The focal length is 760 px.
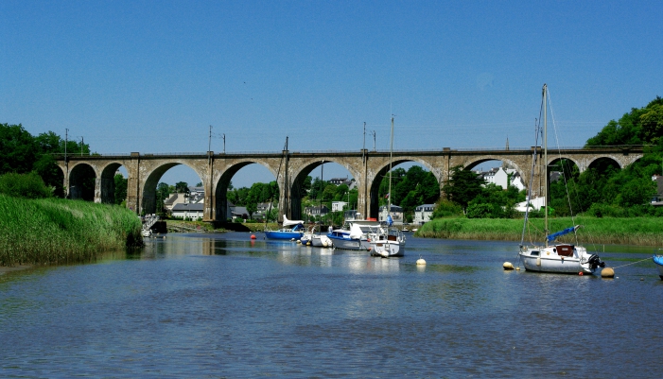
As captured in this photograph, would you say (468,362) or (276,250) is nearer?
(468,362)

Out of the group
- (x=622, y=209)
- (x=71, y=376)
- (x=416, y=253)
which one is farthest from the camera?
(x=622, y=209)

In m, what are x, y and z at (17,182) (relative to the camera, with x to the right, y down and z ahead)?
(-23.15, -0.49, 55.72)

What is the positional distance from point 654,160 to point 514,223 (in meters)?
19.9

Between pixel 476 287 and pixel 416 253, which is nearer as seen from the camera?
pixel 476 287

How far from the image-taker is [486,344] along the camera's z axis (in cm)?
1587

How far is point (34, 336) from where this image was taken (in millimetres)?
15586

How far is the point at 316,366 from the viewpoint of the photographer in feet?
44.1

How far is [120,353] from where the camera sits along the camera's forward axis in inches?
560

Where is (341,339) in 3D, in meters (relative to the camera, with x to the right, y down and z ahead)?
(0.22, 3.21, 16.11)

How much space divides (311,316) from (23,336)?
706 cm

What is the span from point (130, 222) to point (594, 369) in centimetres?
3934

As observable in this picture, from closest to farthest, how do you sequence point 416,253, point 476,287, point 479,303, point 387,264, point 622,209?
1. point 479,303
2. point 476,287
3. point 387,264
4. point 416,253
5. point 622,209

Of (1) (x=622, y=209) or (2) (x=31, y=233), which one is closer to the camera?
(2) (x=31, y=233)

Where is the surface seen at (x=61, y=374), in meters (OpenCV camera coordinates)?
(-4.41, 3.03, 12.37)

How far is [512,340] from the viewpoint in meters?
16.4

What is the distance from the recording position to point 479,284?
28.8 meters

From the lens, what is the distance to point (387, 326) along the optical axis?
1805 centimetres

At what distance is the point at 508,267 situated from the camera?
35.0m

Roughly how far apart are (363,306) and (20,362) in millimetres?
10578

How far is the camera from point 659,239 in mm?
53562

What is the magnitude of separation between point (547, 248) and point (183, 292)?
16774 millimetres

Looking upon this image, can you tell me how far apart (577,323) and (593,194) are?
5873cm
